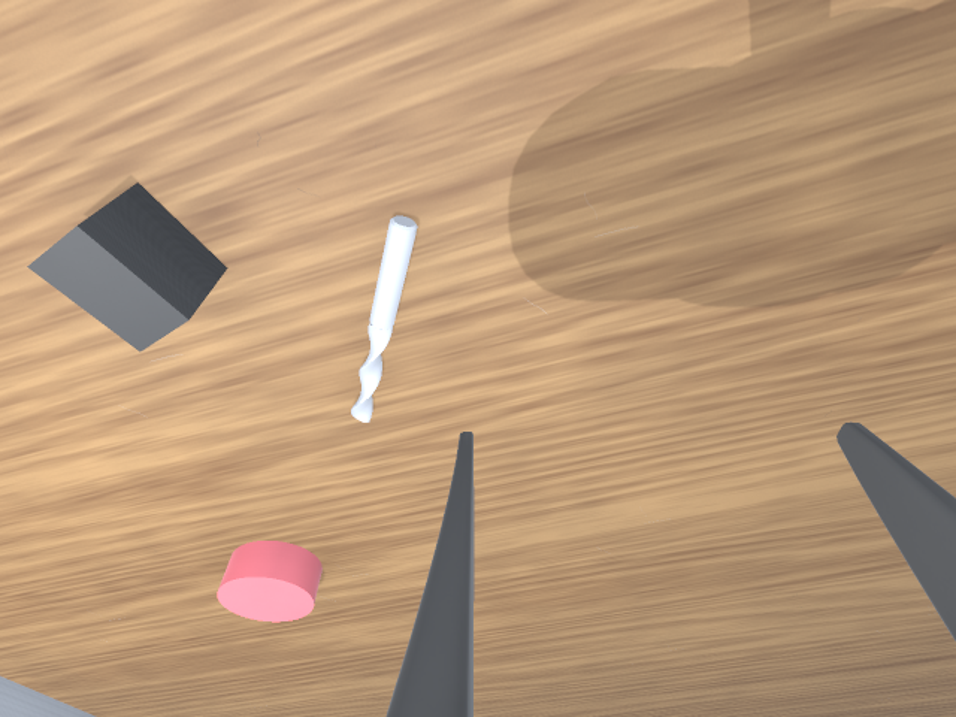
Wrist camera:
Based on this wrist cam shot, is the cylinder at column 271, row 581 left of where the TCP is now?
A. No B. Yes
B.
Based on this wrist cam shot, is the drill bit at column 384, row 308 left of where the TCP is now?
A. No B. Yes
B.
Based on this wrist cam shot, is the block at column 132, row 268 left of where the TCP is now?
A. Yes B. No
A.
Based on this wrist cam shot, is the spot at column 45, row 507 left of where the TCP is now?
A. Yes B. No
A.
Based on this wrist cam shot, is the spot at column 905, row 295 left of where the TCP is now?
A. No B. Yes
A.
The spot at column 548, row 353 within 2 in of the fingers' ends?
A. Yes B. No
B.
